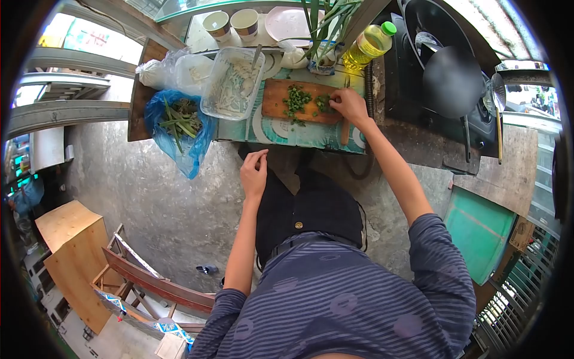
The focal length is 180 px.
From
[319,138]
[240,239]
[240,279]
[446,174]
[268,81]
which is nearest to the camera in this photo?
[240,279]

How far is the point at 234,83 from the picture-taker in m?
0.480

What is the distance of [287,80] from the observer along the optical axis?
476 mm

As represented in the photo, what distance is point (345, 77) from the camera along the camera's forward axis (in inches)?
19.24

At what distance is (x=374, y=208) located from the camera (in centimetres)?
152.1

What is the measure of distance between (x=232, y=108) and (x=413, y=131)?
0.619 meters

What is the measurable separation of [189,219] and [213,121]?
135.5cm

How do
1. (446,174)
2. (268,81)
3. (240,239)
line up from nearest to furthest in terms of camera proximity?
(240,239)
(268,81)
(446,174)

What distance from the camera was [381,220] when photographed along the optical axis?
1.558 metres

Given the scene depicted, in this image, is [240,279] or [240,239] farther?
[240,239]

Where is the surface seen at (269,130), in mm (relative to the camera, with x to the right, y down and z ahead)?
(-53, -134, 521)

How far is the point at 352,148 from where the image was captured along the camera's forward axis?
0.541m

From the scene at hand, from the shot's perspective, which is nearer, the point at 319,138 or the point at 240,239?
the point at 240,239

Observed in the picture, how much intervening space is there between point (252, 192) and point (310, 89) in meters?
0.328

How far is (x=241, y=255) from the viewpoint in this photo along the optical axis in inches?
14.43

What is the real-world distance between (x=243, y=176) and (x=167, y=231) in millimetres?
1657

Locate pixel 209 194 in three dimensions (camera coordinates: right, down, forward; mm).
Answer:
(-631, 140, 1399)

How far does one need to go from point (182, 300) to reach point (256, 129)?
1.674 metres

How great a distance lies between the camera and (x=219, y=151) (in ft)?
4.307

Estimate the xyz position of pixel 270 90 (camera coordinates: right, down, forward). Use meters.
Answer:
(-0.047, -0.244, 0.479)

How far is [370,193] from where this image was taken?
1460mm

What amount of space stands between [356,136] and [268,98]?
289 mm

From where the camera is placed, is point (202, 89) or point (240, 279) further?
point (202, 89)
